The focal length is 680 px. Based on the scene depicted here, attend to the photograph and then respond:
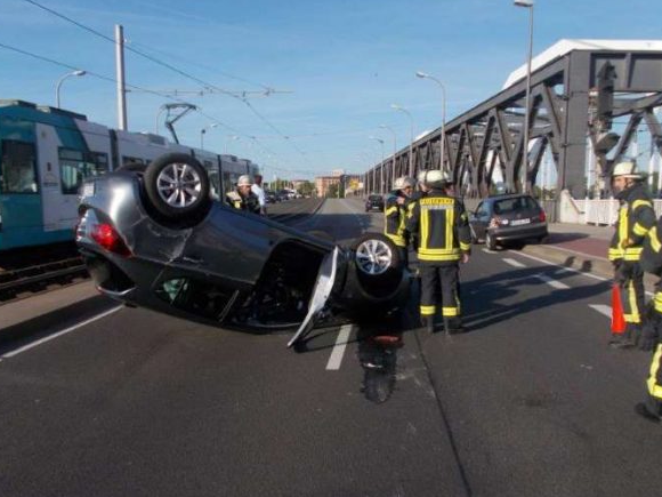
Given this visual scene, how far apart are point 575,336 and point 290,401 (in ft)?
12.5

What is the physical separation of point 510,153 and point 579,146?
36.4ft

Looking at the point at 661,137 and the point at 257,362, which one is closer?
the point at 257,362

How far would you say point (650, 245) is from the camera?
4434 millimetres

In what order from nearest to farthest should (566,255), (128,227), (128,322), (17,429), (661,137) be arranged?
(17,429) < (128,227) < (128,322) < (566,255) < (661,137)

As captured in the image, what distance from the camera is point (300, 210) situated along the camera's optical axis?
57.6m

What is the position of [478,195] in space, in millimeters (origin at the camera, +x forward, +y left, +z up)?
(52404, -11439, 4054)

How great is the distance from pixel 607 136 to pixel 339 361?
1615cm

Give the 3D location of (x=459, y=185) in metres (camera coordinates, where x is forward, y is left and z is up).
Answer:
(66.70, -12.64, 6.16)

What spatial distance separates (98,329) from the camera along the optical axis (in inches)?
329

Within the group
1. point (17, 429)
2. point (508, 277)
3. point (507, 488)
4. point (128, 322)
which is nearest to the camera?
point (507, 488)

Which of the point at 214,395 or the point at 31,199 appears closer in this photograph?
the point at 214,395

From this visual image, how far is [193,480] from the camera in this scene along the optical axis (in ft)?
12.7

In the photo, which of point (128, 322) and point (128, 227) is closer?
point (128, 227)

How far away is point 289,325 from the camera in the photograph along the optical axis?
6983 mm

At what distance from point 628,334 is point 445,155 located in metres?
55.1

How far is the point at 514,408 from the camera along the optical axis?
5070 millimetres

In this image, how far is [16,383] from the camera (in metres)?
5.94

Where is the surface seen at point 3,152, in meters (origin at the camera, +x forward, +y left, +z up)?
(12.95, 6.14, 1.80)

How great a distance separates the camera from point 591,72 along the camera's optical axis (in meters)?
27.8

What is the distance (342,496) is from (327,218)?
128 ft

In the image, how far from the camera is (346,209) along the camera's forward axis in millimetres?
65372

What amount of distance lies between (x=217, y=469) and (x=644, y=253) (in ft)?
10.2
